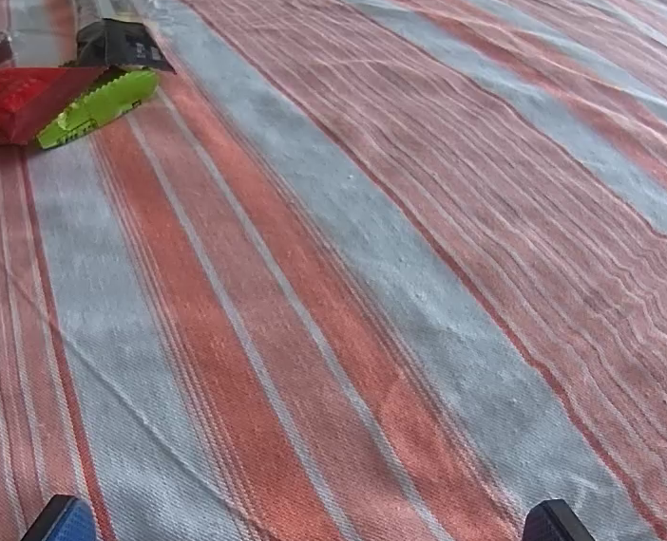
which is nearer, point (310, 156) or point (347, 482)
Point (347, 482).
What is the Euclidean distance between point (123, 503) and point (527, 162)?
179 millimetres.
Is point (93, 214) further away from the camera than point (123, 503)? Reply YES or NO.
YES.
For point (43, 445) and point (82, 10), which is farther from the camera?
Point (82, 10).
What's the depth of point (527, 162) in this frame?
211 millimetres.
